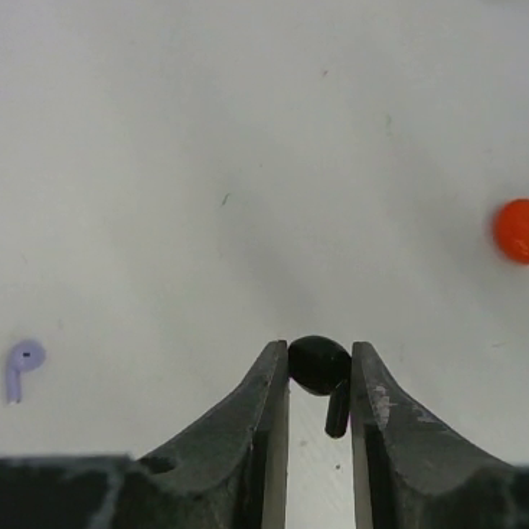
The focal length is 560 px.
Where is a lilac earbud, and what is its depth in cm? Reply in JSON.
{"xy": [26, 355], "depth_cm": 29.6}
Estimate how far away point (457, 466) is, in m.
0.071
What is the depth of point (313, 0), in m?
0.419
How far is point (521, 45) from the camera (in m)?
0.470
